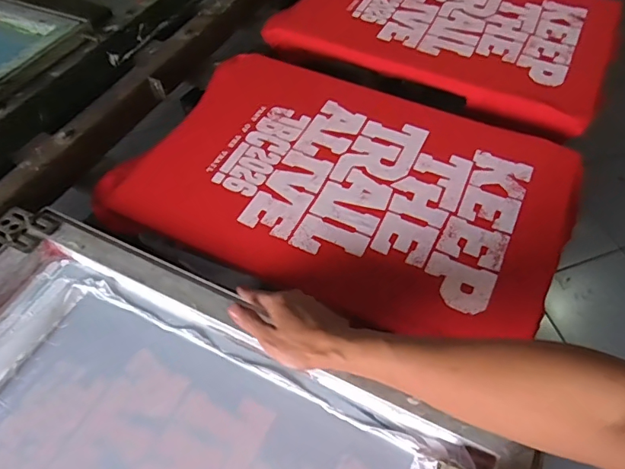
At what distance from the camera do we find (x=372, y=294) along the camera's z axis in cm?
60.4

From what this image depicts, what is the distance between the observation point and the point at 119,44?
2.985ft

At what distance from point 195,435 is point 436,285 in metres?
0.33

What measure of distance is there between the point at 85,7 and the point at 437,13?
70.1cm

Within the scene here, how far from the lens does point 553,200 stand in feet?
2.20

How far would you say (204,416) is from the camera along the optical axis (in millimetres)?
524

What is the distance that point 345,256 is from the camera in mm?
635

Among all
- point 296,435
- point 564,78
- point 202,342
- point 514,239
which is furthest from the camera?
point 564,78

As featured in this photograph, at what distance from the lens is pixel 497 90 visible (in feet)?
2.76

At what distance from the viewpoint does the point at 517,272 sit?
0.61m

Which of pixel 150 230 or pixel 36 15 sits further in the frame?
pixel 36 15

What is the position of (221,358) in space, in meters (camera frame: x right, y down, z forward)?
(-0.104, 0.143, 0.559)

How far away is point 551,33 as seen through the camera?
90.4 cm

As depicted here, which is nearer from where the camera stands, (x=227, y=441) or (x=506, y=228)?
(x=227, y=441)

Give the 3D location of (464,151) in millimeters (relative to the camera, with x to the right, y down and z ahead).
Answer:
(237, -129, 731)

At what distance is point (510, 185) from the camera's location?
692 mm

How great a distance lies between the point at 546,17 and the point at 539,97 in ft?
0.81

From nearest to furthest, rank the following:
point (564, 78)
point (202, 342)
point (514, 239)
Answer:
point (202, 342) → point (514, 239) → point (564, 78)

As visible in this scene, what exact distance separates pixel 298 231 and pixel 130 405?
0.29 m

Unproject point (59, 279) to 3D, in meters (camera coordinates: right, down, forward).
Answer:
(-0.320, 0.057, 0.635)

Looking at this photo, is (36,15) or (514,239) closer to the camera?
(514,239)

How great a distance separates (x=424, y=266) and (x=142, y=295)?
36.0 cm

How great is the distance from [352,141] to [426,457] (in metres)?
0.47
